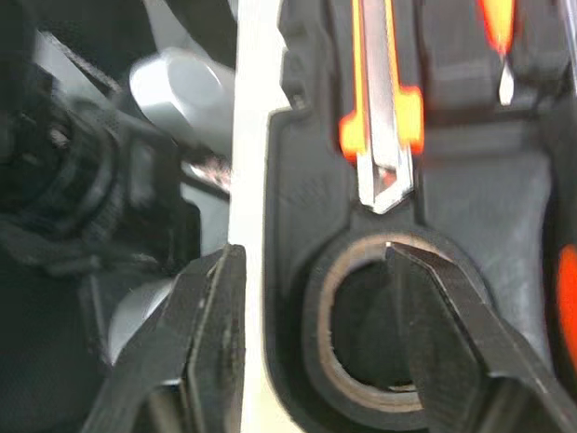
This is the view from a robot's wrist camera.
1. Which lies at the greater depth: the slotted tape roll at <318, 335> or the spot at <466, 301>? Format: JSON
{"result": "slotted tape roll at <318, 335>"}
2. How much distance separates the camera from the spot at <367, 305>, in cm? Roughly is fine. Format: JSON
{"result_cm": 11}
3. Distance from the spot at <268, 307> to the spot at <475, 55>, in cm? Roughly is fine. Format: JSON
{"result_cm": 10}
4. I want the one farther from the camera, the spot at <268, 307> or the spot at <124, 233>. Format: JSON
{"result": "spot at <124, 233>"}
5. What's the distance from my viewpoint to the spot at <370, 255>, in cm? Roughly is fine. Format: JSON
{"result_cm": 11}
